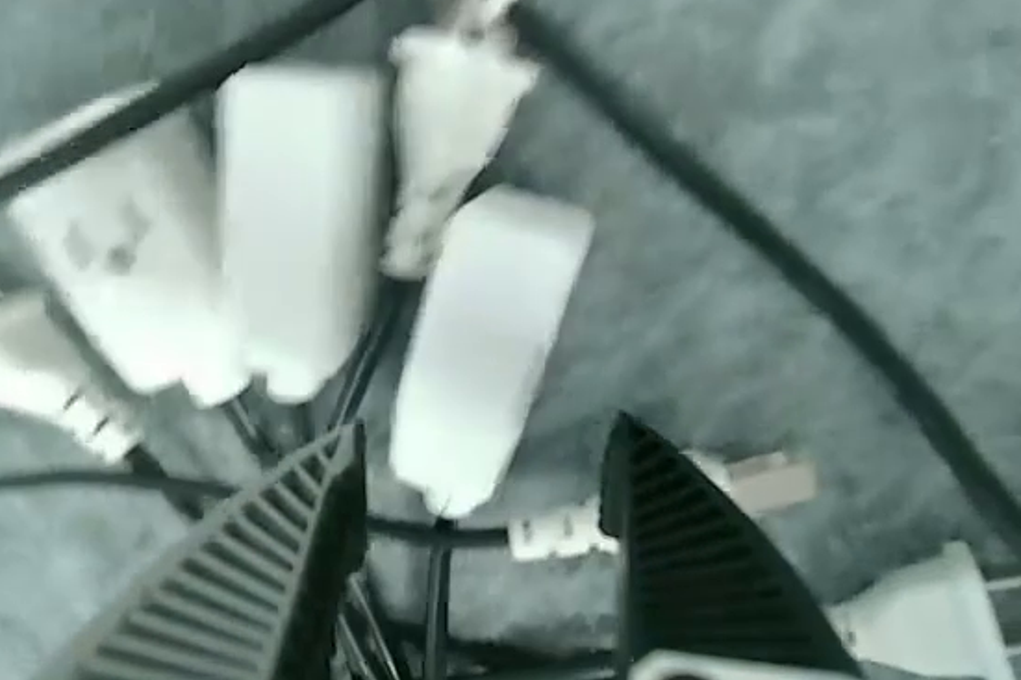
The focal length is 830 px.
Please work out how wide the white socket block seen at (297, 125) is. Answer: 2.8 centimeters.
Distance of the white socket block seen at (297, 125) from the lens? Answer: 13.0 centimeters.
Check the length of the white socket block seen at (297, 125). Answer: 5.9 centimeters.
